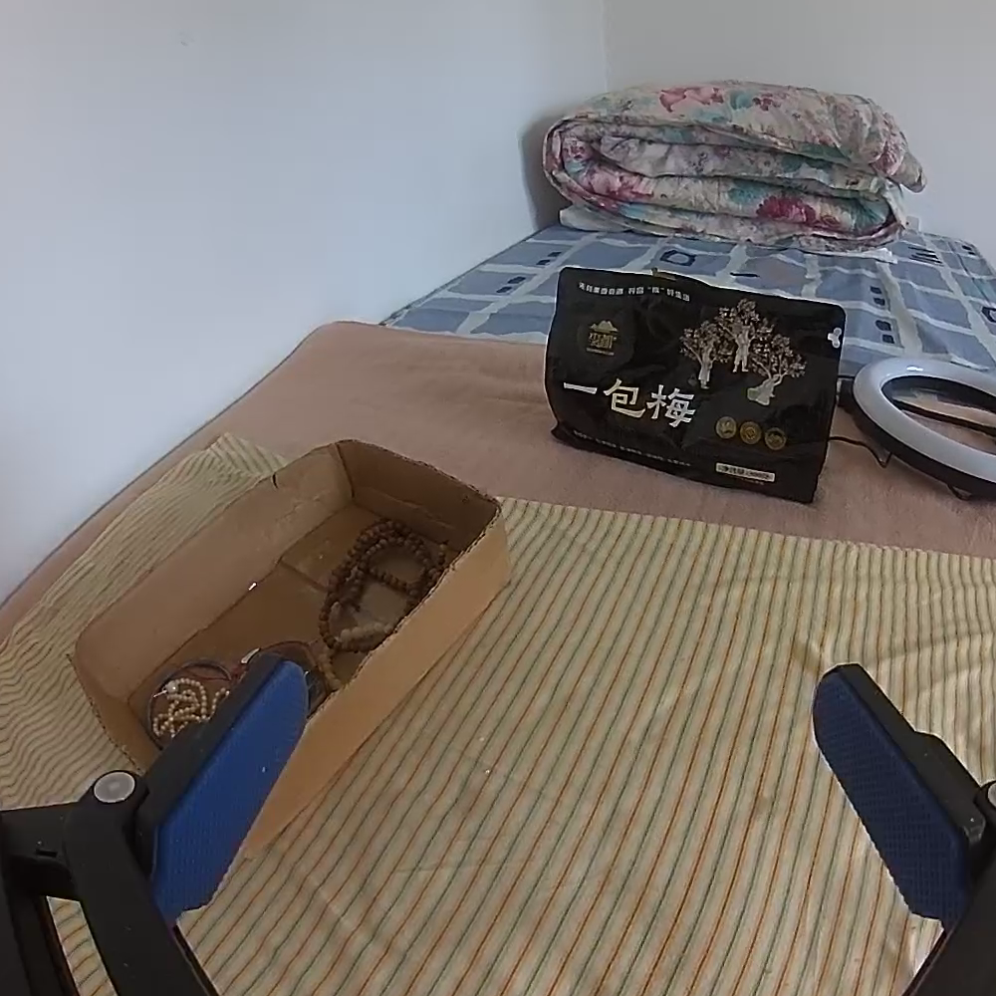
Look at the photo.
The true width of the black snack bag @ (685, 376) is 15 centimetres.
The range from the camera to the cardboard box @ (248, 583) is 40 centimetres.
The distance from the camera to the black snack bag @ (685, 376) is 46 centimetres.
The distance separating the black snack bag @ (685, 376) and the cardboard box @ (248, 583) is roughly 36 centimetres.
